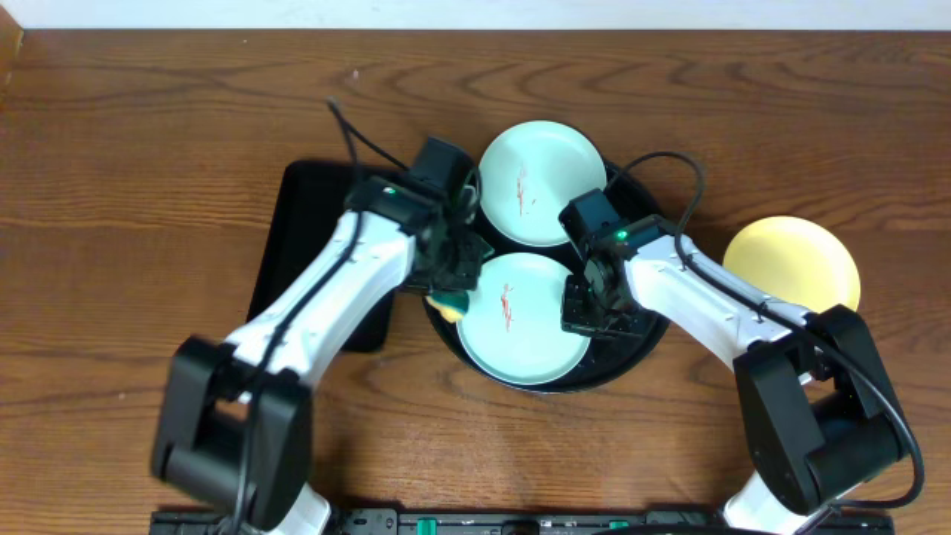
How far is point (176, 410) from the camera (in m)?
0.444
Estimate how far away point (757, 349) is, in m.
0.470
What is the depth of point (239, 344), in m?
0.453
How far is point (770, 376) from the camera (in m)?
0.453
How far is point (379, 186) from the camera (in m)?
0.600
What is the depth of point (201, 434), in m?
0.463
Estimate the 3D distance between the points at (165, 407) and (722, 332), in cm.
40.0
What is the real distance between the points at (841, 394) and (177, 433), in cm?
46.4
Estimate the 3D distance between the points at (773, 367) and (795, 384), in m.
0.019
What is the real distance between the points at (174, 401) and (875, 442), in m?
0.472
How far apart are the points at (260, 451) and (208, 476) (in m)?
0.050
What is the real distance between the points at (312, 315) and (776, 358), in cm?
32.1
